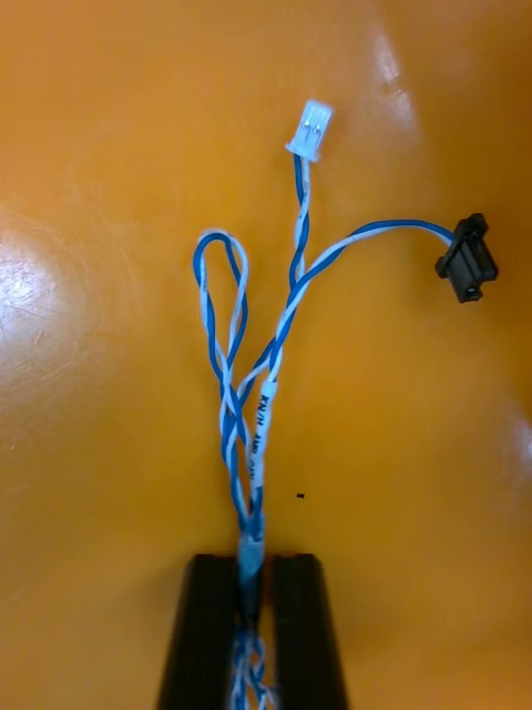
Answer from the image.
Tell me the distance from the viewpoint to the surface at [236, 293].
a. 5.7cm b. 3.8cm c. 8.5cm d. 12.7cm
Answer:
c
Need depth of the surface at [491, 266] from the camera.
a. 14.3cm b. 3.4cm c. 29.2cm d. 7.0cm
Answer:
d
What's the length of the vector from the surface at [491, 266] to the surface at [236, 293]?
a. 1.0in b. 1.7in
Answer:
b
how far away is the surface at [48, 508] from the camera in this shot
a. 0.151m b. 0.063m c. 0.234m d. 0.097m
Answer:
d
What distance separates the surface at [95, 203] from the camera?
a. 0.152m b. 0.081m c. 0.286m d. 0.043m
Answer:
b
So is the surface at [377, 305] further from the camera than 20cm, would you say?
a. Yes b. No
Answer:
b
